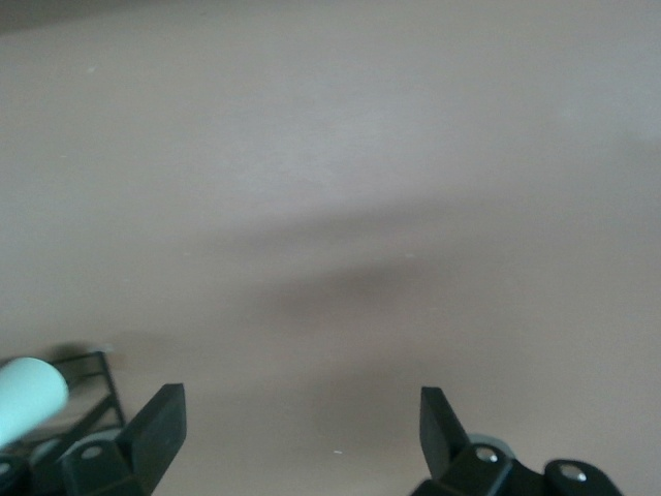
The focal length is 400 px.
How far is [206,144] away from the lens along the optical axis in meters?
0.491

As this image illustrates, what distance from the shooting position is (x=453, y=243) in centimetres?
51.8

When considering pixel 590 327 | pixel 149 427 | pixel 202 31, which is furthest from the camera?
pixel 590 327

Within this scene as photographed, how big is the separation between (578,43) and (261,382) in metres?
0.589

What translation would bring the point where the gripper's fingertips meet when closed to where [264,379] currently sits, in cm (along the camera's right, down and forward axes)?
(-8.2, 11.7, 37.9)

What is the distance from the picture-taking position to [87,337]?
1.733 feet

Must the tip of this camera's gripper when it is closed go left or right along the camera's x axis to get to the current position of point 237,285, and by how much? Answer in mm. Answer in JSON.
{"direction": "left", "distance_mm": 114}

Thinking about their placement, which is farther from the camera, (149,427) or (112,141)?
(112,141)

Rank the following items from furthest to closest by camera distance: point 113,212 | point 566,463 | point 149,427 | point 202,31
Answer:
point 113,212
point 202,31
point 149,427
point 566,463

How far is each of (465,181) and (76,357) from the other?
1.842ft

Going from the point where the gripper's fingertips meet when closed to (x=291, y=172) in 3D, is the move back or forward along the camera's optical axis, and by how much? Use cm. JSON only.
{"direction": "forward", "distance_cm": 33.5}

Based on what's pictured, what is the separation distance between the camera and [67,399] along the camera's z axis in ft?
1.774

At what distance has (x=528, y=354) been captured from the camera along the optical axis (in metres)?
0.545

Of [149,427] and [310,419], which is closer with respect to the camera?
[149,427]

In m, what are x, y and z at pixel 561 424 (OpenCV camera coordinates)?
(0.325, 0.248, 0.563)

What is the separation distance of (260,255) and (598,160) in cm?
44.8

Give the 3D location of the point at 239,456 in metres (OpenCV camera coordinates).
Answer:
(-0.133, 0.292, 0.561)

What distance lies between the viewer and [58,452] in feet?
1.379

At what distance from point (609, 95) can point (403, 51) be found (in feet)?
0.866

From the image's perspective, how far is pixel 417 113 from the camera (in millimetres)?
490

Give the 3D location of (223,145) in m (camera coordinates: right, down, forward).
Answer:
(-0.135, -0.129, 0.492)

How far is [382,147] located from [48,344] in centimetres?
51.1

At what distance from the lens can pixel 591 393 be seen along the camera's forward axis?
0.556m

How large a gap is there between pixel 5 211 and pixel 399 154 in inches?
19.71

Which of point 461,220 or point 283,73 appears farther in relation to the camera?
point 461,220

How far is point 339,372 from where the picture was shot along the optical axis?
544mm

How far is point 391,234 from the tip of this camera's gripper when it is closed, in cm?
37.0
